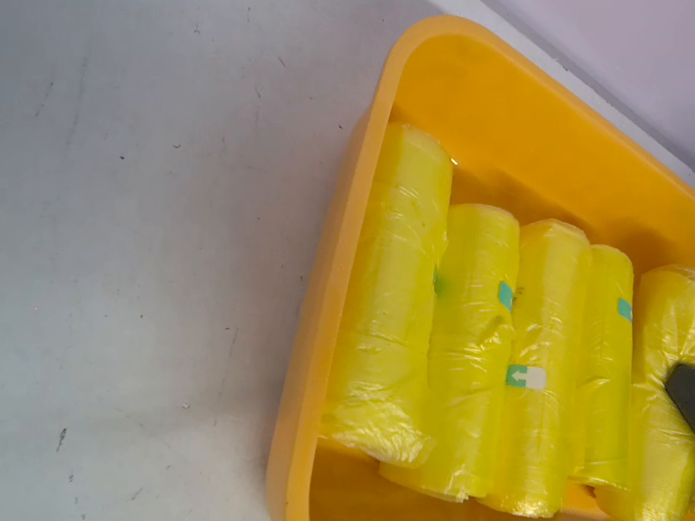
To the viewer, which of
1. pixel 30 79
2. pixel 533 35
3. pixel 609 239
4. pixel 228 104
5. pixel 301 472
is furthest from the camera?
pixel 533 35

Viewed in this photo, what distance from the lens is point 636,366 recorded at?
0.28 metres

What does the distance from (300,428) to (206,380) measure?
0.07 m

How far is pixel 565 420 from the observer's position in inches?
9.27

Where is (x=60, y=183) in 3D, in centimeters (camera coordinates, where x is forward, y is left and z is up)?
(21.4, 11.0, 2.7)

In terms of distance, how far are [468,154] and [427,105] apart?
0.142 feet

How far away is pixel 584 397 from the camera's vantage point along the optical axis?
0.26 meters

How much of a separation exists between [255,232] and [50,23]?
0.358 feet

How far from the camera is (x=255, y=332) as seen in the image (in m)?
0.23

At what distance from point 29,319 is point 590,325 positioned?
0.26 meters

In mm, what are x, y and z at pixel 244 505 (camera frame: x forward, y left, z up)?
(213, 43, -98)

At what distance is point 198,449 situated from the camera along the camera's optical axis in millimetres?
211

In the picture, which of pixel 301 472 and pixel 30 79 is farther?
pixel 30 79

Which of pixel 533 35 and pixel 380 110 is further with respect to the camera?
pixel 533 35

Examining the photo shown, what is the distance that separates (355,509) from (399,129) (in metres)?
0.16

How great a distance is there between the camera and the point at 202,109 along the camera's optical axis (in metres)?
0.25

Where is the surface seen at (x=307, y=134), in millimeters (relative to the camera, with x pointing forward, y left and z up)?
(269, 19, 59)

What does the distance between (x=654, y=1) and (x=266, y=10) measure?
28.4cm

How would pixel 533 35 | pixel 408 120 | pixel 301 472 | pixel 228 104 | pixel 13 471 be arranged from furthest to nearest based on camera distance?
pixel 533 35
pixel 408 120
pixel 228 104
pixel 13 471
pixel 301 472

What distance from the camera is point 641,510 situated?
254 mm

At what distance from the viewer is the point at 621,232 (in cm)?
33.4

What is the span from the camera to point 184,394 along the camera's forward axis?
0.21m
